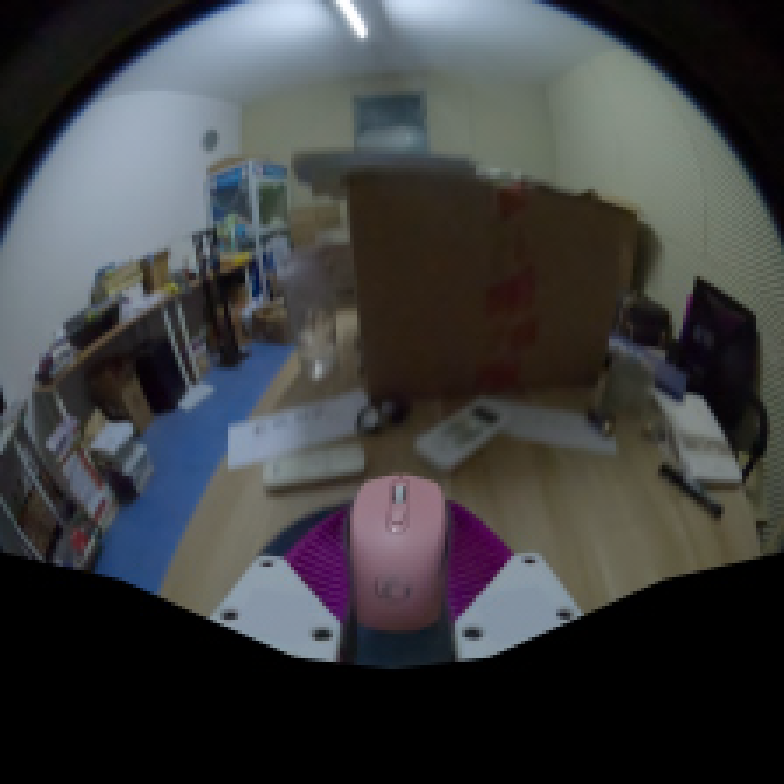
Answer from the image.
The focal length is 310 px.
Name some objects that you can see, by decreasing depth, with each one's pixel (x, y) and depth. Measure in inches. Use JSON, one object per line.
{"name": "large cardboard box", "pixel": [306, 225], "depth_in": 113.8}
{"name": "large cardboard box", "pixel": [271, 320], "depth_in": 90.0}
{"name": "large cardboard box", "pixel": [155, 271], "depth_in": 64.6}
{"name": "white paper sheet", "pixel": [295, 428], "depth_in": 16.1}
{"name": "white paper sheet", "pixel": [540, 425], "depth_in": 15.1}
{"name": "large cardboard box", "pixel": [467, 285], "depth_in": 13.9}
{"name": "white remote control", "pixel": [446, 446], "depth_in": 13.3}
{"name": "white remote control", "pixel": [334, 460], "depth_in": 13.3}

